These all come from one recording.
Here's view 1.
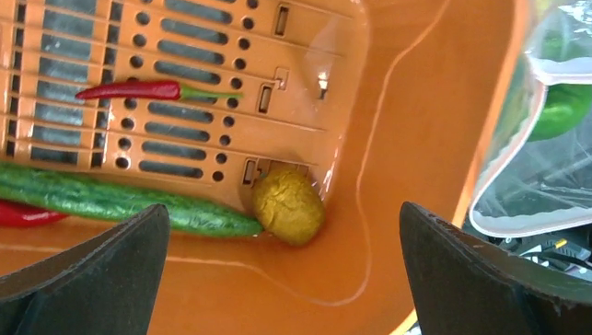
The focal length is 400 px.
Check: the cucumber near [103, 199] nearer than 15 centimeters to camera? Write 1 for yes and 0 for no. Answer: 0
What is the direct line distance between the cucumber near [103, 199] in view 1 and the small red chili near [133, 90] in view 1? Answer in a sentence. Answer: The estimated distance from the small red chili near [133, 90] in view 1 to the cucumber near [103, 199] in view 1 is 8.1 centimeters.
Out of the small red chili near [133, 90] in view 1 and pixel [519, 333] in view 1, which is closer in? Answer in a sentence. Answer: Checking the small red chili near [133, 90] in view 1 against pixel [519, 333] in view 1, the one with less depth is pixel [519, 333] in view 1.
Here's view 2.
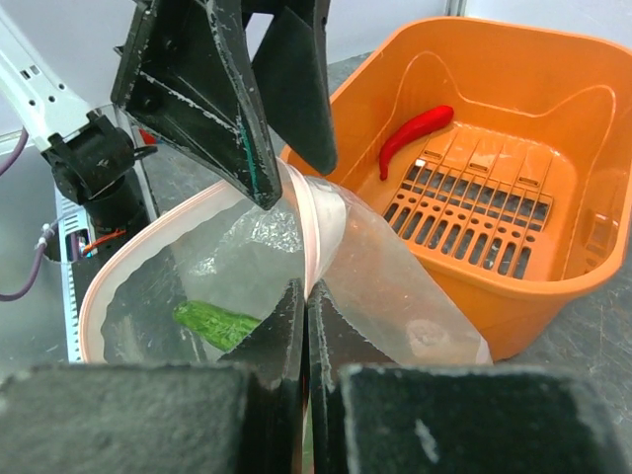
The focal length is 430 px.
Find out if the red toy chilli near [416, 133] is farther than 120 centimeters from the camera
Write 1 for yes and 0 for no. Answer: 0
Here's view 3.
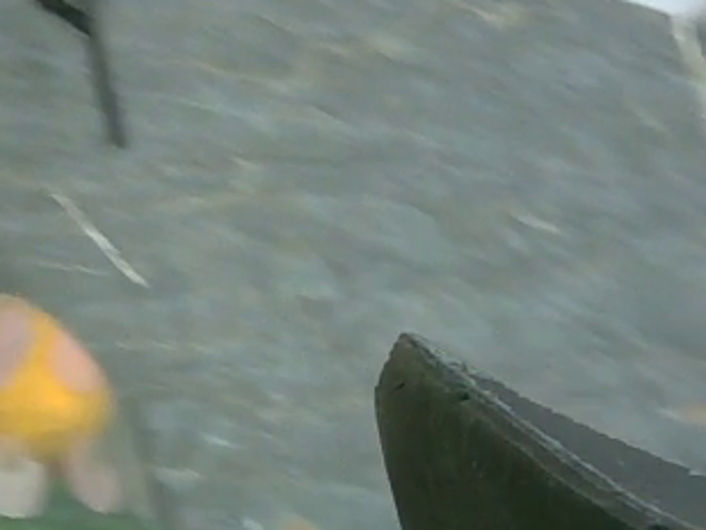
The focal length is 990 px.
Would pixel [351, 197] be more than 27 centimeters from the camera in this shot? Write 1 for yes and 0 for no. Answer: 1
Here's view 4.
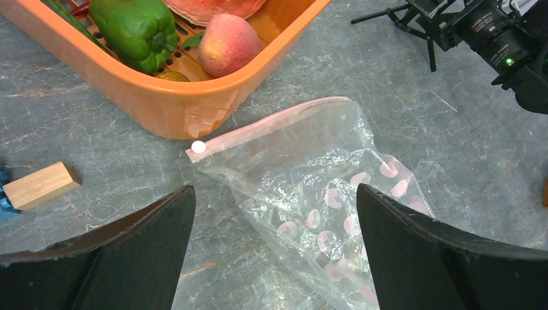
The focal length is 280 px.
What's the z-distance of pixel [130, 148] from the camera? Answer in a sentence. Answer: The estimated depth of pixel [130, 148] from the camera is 32.0 centimeters.
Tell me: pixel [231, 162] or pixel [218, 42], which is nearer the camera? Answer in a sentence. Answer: In this photo, of pixel [231, 162] and pixel [218, 42], the one closer to the camera is pixel [218, 42].
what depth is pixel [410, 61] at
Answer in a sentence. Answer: Along the camera's viewing axis, pixel [410, 61] is 51.9 centimeters out.
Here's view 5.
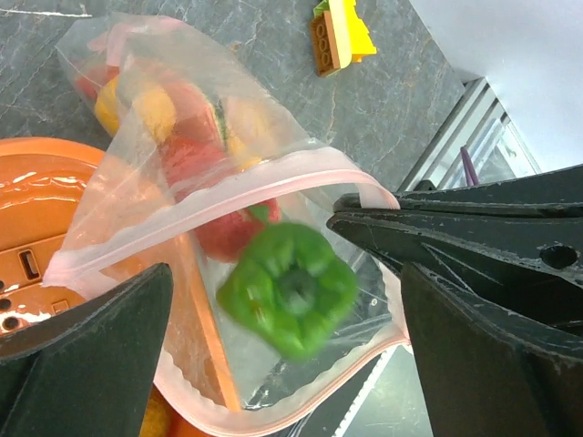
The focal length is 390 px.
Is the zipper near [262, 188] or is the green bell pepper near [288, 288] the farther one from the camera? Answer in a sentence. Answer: For the zipper near [262, 188] versus the green bell pepper near [288, 288], the deeper object is the green bell pepper.
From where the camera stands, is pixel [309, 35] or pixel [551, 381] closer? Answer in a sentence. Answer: Of pixel [309, 35] and pixel [551, 381], the one in front from the camera's view is pixel [551, 381].
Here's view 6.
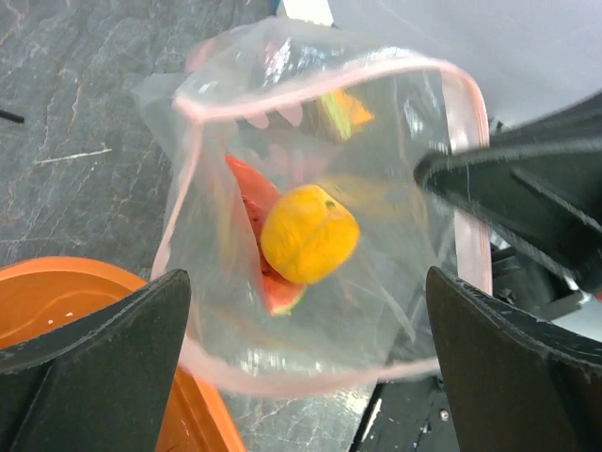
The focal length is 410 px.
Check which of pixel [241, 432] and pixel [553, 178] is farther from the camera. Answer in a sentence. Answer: Of pixel [241, 432] and pixel [553, 178], the one with the larger depth is pixel [241, 432].
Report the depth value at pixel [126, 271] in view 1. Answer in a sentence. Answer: The depth of pixel [126, 271] in view 1 is 10.7 centimeters.
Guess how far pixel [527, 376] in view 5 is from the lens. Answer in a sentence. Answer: The camera sees pixel [527, 376] in view 5 at a depth of 6.9 centimeters.
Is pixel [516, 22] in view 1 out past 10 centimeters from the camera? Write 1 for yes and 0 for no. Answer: 1
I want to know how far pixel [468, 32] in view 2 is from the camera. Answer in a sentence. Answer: Pixel [468, 32] in view 2 appears at a camera distance of 53.0 centimeters.
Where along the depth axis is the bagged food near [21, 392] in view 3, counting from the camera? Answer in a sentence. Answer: Relative to the camera, the bagged food near [21, 392] in view 3 sits at a depth of 29.2 centimeters.
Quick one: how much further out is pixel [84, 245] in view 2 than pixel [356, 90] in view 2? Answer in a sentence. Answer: The distance from the camera to pixel [84, 245] in view 2 exceeds that to pixel [356, 90] in view 2 by 8.3 centimeters.
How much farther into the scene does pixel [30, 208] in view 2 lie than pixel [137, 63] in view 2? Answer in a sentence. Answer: The extra depth of pixel [30, 208] in view 2 over pixel [137, 63] in view 2 is 42.6 centimeters.
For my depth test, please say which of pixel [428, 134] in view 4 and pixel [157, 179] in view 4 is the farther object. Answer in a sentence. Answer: Between pixel [428, 134] in view 4 and pixel [157, 179] in view 4, the more distant from the lens is pixel [428, 134] in view 4.
